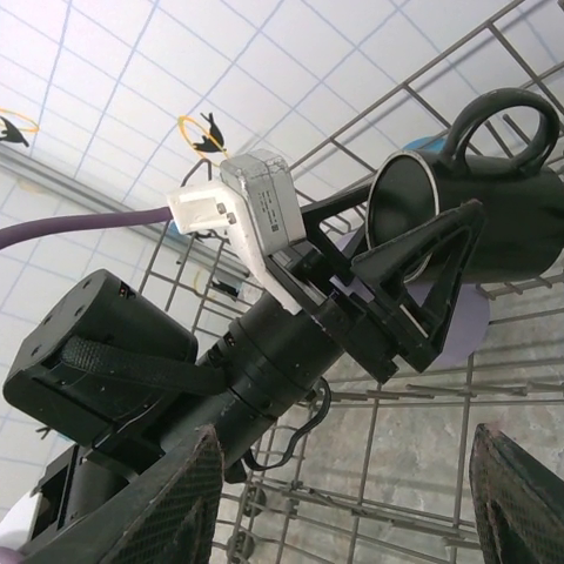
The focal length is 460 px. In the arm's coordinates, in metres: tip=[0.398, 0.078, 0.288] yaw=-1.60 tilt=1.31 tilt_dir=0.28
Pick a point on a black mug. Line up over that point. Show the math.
Black mug: pixel (518, 217)
Spot straight below the gripper: right of the picture
Offset right in the picture: about 0.007 m, after correcting for the viewing angle (in raw pixels, the point is left of the landing spot)
Offset up in the picture: about 0.158 m
Picture right, in the arm's axes = (cos(yaw), sin(yaw)) = (cos(-1.60), sin(-1.60)) = (-0.029, -1.000)
Picture up, in the arm's axes = (-sin(yaw), cos(yaw)) = (1.000, -0.029)
Move = offset right * picture right + offset up * picture up = 0.007 * (-0.029, -1.000) + 0.158 * (1.000, -0.029) = (0.158, -0.012) m
New position = tip + move = (0.398, 0.078) + (0.158, -0.012) = (0.556, 0.066) m
Length of the move = sqrt(0.158^2 + (-0.012)^2) = 0.158 m
Lined up to begin with (within 0.02 m)? 0.158 >= 0.02, so no
